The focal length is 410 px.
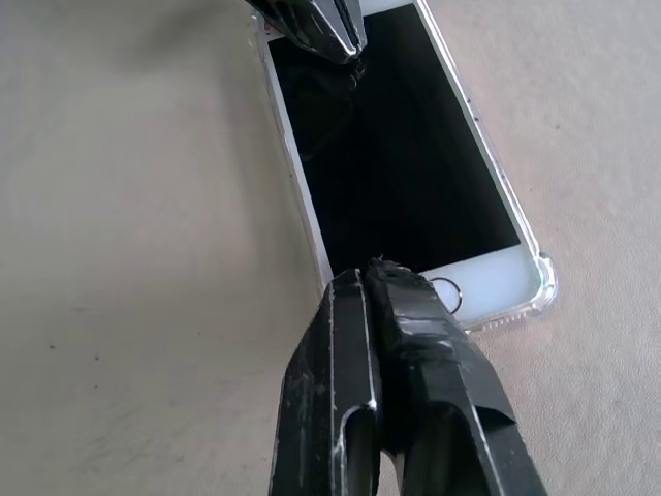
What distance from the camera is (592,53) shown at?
0.143m

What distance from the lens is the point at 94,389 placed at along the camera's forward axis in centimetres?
10.9

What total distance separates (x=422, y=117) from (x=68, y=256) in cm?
11.5

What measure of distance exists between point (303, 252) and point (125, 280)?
2.06 inches

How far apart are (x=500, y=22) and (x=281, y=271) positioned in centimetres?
12.3

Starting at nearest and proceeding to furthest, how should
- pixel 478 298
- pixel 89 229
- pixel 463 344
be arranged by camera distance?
pixel 463 344, pixel 478 298, pixel 89 229

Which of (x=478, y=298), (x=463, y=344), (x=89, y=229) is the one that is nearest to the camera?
(x=463, y=344)

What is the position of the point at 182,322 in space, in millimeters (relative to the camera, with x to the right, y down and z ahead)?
(-40, 21, 113)

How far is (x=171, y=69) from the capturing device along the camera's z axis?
0.144 metres

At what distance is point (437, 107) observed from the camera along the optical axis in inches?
4.83

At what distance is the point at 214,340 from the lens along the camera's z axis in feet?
0.364

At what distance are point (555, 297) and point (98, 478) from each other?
0.128 m

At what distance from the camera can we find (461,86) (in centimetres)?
12.4

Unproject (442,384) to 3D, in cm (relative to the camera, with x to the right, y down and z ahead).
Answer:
(1.6, 1.9, 5.7)

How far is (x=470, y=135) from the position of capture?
4.66 inches

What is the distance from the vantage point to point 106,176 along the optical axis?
131mm

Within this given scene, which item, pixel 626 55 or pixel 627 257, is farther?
pixel 626 55

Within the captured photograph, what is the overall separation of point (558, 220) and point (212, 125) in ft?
0.370

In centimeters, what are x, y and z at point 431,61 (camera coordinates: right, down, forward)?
(3.2, -5.9, 12.8)

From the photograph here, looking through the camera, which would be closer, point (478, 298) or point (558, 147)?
point (478, 298)

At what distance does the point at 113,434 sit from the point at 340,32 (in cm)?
12.8

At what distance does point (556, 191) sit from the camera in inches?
4.95

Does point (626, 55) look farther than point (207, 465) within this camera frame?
Yes
